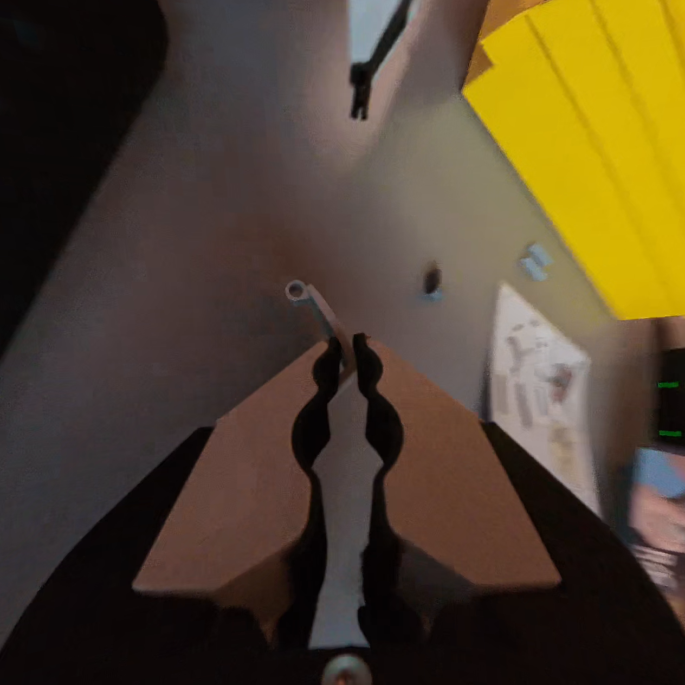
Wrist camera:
### Compared with pixel (x=89, y=26), is pixel (x=72, y=570) closer to the camera? Format: JSON
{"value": true}

### How far from the camera would you say pixel (x=638, y=531) is? I need it in millimetres. Format: JSON
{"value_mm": 293}

### Pixel (x=260, y=39) is how far from the camera? I need it in millimetres. Format: JSON
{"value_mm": 184}

### Could you check which is nearer to the camera, pixel (x=498, y=88) or pixel (x=101, y=28)? Format: JSON
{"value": "pixel (x=101, y=28)"}

### How far off is pixel (x=606, y=424) from whoever took this picture? I need it in millimetres. Format: JSON
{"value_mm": 355}

### How far is pixel (x=498, y=88) away from pixel (x=260, y=39)? I need it in millimetres. Format: JSON
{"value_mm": 146}

### Could you tell me how far apart pixel (x=89, y=26) and pixel (x=606, y=424) really are? I need it in millimetres. Format: JSON
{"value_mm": 400}

